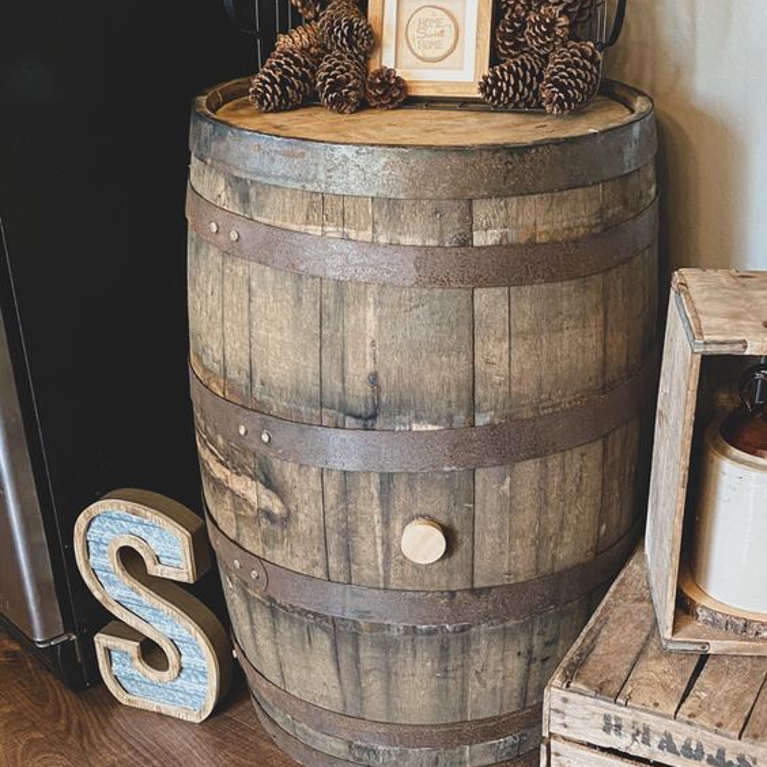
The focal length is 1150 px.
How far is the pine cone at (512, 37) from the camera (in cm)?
146.4
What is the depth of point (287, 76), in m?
1.438
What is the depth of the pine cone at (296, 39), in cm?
146.4
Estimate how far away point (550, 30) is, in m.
1.440
